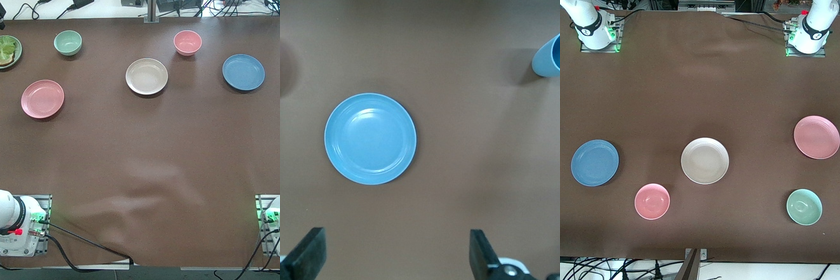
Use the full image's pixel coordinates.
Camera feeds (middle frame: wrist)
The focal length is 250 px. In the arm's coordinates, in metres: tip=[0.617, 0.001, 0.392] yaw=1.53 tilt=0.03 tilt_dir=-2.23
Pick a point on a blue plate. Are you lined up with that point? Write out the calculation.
Blue plate: at (371, 138)
Spot straight below the gripper: (414, 155)
Offset right in the image ≈ -0.096 m
Offset up in the image ≈ 0.038 m
Image right, in the arm's axes = (cos(yaw), sin(yaw)) = (cos(1.53), sin(1.53)) = (0.041, 0.999)
Image up, in the arm's axes = (-sin(yaw), cos(yaw)) = (-0.999, 0.041)
Move = offset right * image right + offset up * image up = -0.096 * (0.041, 0.999) + 0.038 * (-0.999, 0.041) = (-0.042, -0.094) m
Goal = tip + move = (0.617, 0.001) + (-0.042, -0.094) = (0.575, -0.093) m
Length of the move = sqrt((-0.042)^2 + (-0.094)^2) = 0.103 m
Lined up (within 0.02 m)? 0.103 >= 0.02, so no
